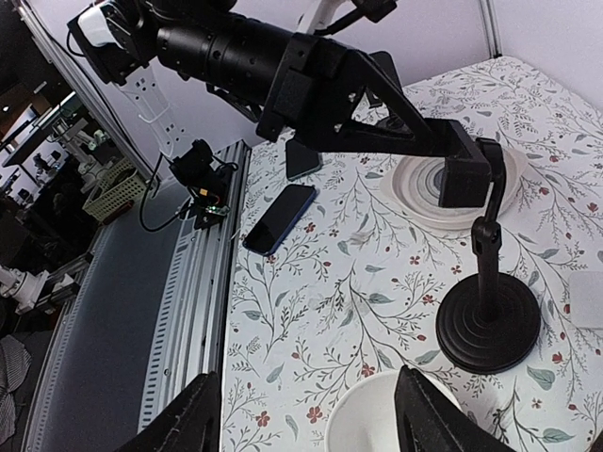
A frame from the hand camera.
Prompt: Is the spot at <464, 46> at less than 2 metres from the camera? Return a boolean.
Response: True

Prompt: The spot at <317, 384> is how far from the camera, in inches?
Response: It's 12.7 inches away.

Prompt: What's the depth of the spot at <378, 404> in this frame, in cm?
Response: Its depth is about 25.6 centimetres.

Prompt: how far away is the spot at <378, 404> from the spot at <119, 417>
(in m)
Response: I get 0.405 metres.

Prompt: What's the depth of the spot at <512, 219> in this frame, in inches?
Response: Depth: 13.6 inches.

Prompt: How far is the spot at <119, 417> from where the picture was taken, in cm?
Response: The spot at <119, 417> sits about 38.5 centimetres away.

